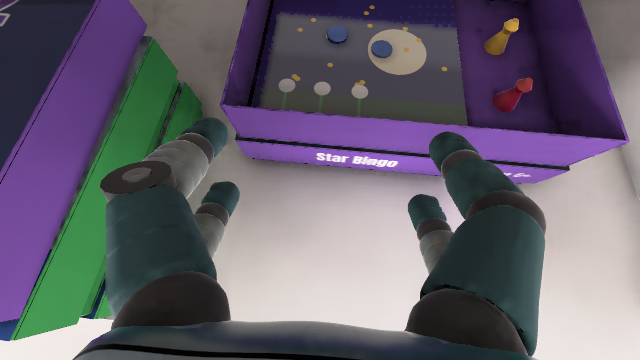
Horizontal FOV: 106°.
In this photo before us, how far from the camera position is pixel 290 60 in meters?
0.24

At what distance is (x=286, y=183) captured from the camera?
0.26 m

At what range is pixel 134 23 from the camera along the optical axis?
18.3 cm

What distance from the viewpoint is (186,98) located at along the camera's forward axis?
244mm

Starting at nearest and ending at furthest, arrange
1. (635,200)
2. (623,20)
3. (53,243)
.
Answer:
(53,243) < (635,200) < (623,20)

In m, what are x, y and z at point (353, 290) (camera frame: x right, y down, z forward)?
(0.031, 0.103, 0.226)

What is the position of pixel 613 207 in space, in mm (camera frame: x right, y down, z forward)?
(310, 29, 255)

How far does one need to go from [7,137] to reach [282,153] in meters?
0.17

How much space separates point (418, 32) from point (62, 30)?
28.9 centimetres

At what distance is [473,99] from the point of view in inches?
9.21

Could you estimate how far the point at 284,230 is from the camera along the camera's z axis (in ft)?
0.80

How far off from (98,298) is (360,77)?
11.06 inches

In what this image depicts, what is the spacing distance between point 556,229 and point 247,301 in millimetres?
315

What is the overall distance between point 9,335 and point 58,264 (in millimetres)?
36

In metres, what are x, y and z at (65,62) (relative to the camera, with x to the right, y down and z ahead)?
(-0.146, -0.067, 0.138)

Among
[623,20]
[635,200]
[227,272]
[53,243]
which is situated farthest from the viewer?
[623,20]

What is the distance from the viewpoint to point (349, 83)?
0.23m

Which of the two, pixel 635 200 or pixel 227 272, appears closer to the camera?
pixel 227 272

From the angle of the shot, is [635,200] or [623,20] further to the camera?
[623,20]

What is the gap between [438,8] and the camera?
10.53 inches

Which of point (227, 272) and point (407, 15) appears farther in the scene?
point (407, 15)

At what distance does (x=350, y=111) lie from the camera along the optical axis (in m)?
0.22

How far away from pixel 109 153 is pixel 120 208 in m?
0.15
